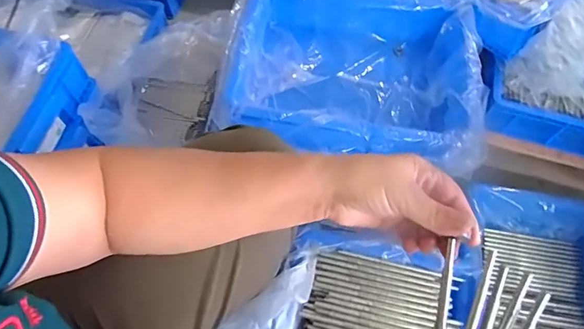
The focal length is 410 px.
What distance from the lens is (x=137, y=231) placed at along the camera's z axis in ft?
1.130

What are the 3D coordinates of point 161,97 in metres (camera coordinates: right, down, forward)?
(-0.288, -0.149, 0.921)

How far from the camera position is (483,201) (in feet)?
2.759

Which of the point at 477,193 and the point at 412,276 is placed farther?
the point at 477,193

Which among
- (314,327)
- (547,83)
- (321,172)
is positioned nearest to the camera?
(321,172)

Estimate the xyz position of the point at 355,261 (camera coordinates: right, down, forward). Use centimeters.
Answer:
(10.7, 16.3, 69.6)

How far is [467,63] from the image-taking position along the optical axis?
0.704 metres

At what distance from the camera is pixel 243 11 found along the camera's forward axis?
0.747 metres

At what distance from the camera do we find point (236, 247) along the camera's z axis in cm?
41.8

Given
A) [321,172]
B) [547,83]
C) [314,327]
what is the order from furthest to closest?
[547,83]
[314,327]
[321,172]

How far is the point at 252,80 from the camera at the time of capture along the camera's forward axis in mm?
765

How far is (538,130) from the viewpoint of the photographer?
2.797 feet

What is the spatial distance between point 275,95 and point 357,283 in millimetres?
376

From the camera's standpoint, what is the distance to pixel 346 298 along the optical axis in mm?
671

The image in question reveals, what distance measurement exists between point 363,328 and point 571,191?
673 millimetres

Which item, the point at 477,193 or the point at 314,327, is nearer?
the point at 314,327

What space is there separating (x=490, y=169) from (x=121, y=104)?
885 mm

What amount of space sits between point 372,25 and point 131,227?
667mm

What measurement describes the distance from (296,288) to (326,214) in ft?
1.101

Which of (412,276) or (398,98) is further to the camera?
(398,98)

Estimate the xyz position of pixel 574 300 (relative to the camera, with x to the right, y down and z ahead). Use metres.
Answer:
(0.596, 0.287, 0.849)

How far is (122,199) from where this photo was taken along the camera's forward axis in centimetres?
33.6

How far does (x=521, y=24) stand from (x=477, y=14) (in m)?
0.086
